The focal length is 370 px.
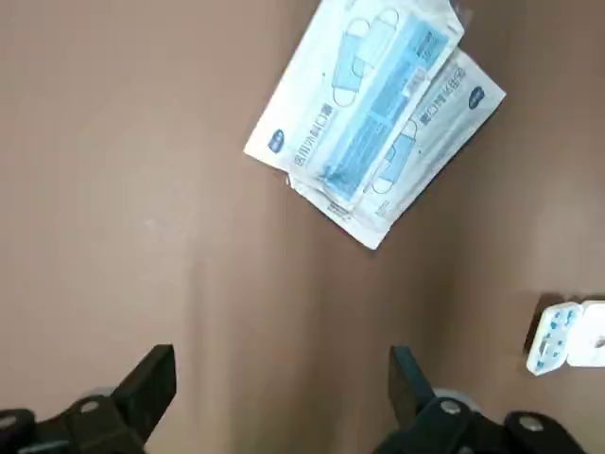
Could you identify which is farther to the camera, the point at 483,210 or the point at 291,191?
the point at 483,210

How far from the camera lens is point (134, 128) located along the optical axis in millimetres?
413

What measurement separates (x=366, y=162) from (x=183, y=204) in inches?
8.83

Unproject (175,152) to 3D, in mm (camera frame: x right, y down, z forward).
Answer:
(-150, -92, 426)

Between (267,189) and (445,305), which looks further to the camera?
(445,305)

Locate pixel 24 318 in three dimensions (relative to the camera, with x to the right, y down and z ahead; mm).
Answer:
(-365, 112, 473)

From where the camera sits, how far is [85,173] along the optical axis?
423mm

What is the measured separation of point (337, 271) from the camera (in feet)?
1.62

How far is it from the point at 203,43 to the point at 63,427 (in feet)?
1.30

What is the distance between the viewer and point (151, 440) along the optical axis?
55.5 centimetres

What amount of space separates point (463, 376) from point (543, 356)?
0.12 meters

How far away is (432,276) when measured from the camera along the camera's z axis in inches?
20.07

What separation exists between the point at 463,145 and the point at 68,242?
0.50m

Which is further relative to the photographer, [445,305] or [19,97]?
[445,305]

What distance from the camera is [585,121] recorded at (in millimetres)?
459

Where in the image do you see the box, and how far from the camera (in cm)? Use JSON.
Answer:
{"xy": [567, 335], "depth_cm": 54.9}

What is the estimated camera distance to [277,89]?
410 millimetres

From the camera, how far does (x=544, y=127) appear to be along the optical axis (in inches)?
17.98
